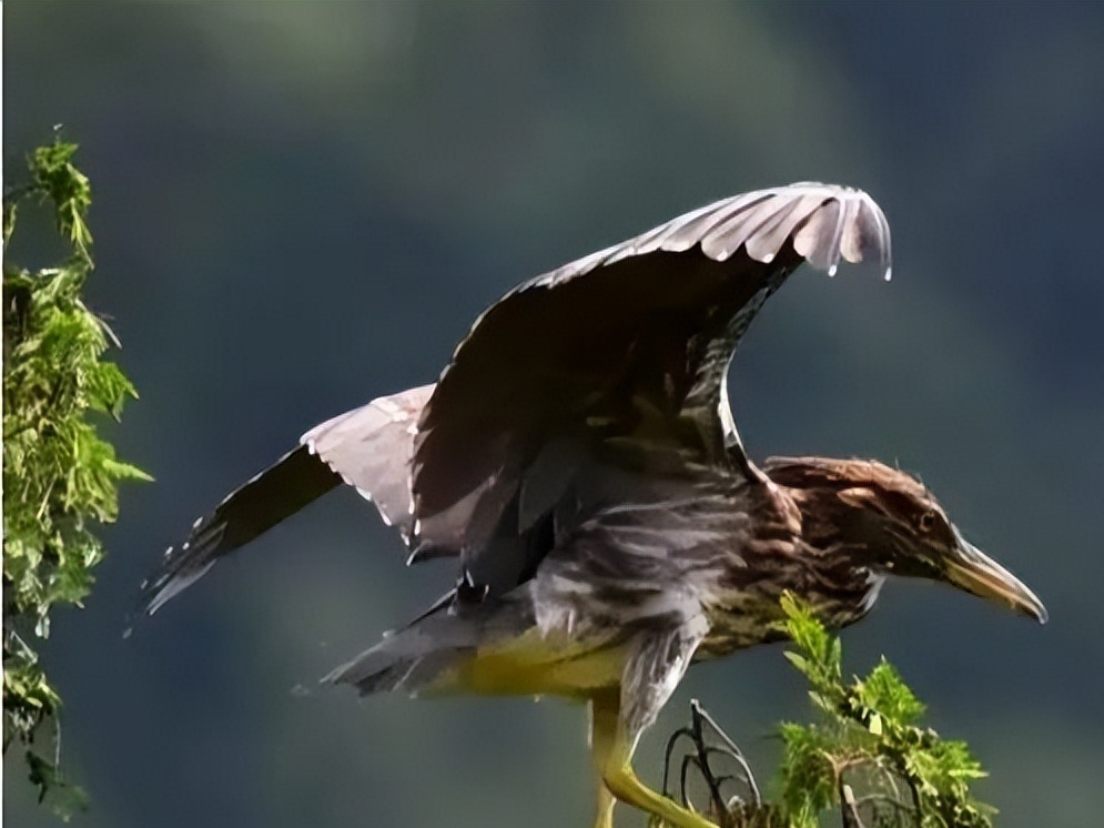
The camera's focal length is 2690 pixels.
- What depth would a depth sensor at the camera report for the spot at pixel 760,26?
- 1.86 m
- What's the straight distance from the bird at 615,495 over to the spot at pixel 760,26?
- 0.40 m
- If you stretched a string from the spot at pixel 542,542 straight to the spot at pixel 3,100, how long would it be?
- 0.52 m
